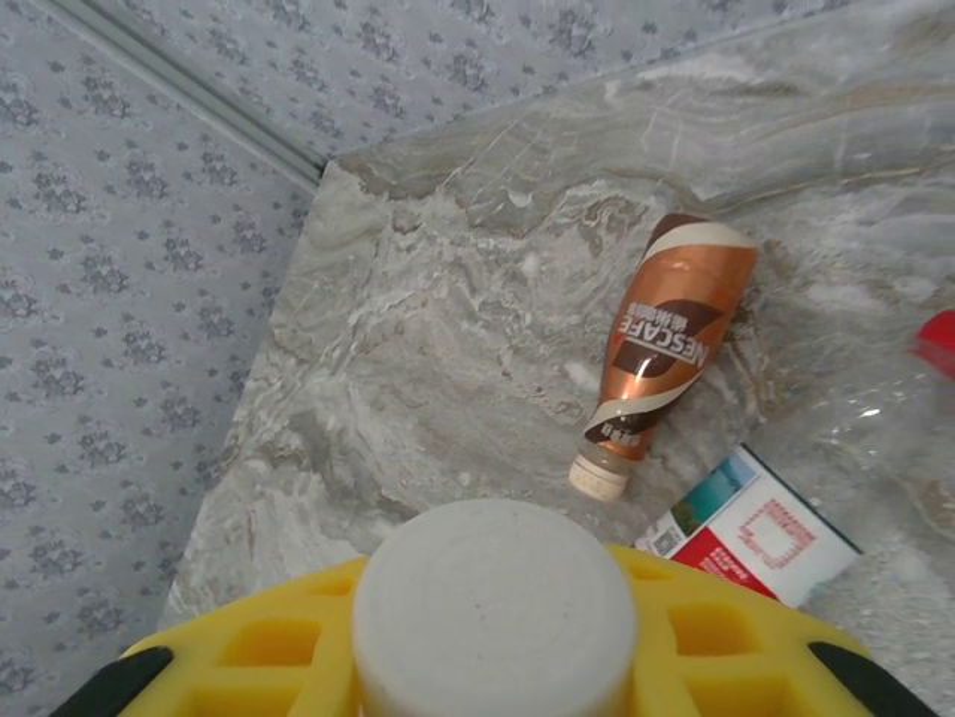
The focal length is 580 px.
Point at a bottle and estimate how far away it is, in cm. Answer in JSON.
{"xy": [697, 262], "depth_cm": 30.3}
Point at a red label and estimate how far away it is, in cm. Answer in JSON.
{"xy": [705, 553], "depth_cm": 25.1}
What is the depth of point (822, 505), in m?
0.282
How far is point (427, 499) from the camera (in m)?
0.439
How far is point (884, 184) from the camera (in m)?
0.316
